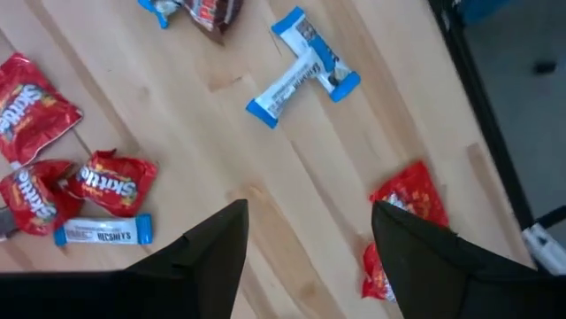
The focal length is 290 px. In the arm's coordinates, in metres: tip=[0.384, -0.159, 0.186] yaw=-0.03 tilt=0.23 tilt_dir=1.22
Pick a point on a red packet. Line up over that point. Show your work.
Red packet: pixel (40, 115)
Spot straight below the gripper: (283, 156)
Offset right in the image ≈ -0.224 m
Offset up in the image ≈ 0.041 m
Image right, in the arm's axes = (cos(yaw), sin(yaw)) = (cos(-0.03), sin(-0.03)) = (1.000, -0.030)
Image up, in the arm's axes = (-sin(yaw), cos(yaw)) = (0.030, 1.000)
Move = offset right × image right + offset up × image up = -0.224 × (1.000, -0.030) + 0.041 × (0.030, 1.000) = (-0.223, 0.048) m
Target = tip + move = (0.384, -0.159) + (-0.223, 0.048) = (0.161, -0.111) m
Length of the move = √((-0.223)² + 0.048²) = 0.228 m
Lined up to begin with (within 0.02 m)? 0.228 ≥ 0.02, so no
